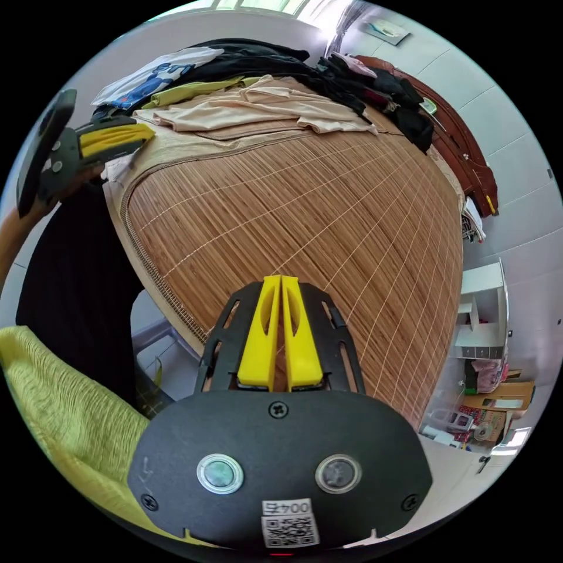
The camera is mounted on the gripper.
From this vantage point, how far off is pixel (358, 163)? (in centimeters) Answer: 49.5 centimeters
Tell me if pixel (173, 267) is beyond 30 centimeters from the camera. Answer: no
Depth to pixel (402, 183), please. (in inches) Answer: 23.7 inches
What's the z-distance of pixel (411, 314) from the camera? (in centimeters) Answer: 43.9 centimeters
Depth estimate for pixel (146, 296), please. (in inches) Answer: 35.6 inches
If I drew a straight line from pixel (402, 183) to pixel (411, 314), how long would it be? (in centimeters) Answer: 65.7 centimeters
